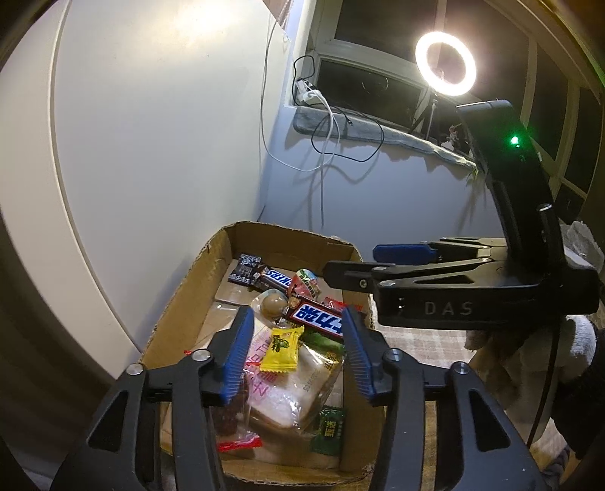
distance camera to the yellow candy at (281, 349) = 166 mm
the white panel at (151, 132) depth (from camera) = 132 mm
closer to viewer the green packet at (328, 430) vs the jelly cup at (306, 285) = the green packet
closer one (the bagged sandwich at (287, 396), the surface at (446, 101)) = the bagged sandwich at (287, 396)
greater camera distance (the cardboard box at (189, 286), the surface at (207, 176)) = the surface at (207, 176)
proximity winner the surface at (174, 217) vs the surface at (137, 104) = the surface at (137, 104)
